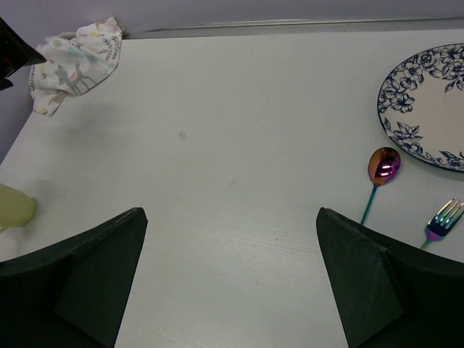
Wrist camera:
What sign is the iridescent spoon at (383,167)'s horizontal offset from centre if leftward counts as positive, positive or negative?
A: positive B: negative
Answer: B
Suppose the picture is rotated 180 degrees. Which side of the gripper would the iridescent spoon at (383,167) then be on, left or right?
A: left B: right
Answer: A
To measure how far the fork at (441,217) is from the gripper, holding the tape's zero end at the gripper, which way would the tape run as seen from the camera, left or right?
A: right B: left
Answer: A
